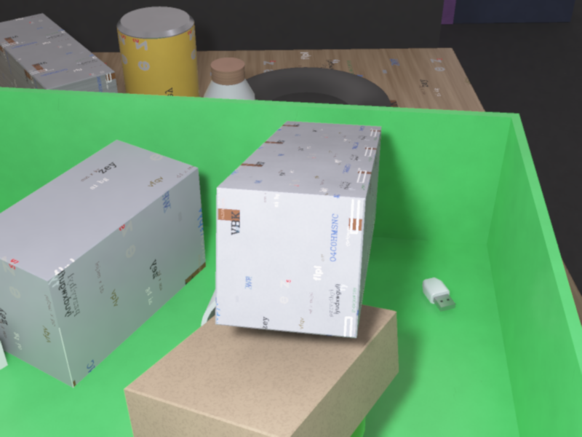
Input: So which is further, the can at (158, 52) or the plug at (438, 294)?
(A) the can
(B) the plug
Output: (A)
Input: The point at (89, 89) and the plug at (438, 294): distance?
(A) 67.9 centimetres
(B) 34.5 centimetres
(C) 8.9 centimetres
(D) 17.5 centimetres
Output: (B)
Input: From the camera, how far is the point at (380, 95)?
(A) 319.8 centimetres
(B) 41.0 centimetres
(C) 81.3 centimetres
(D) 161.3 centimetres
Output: (C)
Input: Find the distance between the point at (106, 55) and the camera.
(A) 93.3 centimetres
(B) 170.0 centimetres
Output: (A)
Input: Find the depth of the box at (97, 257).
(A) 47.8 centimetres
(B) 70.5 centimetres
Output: (A)
